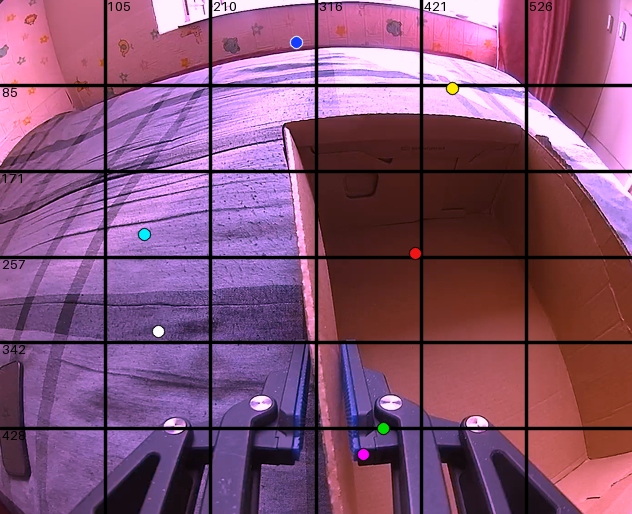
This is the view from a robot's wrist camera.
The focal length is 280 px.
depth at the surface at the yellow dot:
21 inches.
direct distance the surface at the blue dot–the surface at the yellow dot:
31 inches.
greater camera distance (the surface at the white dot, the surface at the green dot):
The surface at the white dot.
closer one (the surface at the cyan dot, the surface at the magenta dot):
The surface at the magenta dot.
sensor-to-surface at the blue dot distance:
38 inches.
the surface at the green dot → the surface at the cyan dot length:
13 inches.
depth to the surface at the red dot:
10 inches.
